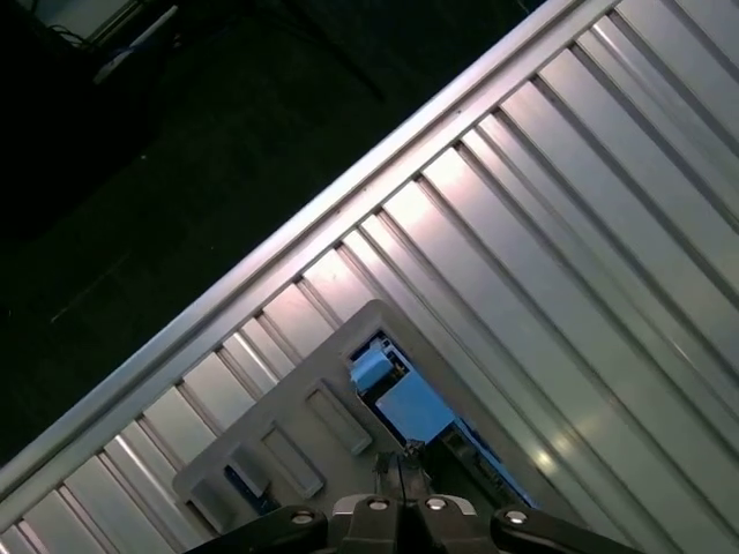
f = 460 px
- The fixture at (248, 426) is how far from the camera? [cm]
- 33.2cm.
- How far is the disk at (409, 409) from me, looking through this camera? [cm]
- 18.4cm.
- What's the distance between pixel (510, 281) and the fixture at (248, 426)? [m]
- 0.222m.
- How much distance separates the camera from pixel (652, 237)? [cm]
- 34.1cm.
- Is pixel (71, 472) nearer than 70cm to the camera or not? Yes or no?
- Yes.
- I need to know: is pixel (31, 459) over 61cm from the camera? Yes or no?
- No.
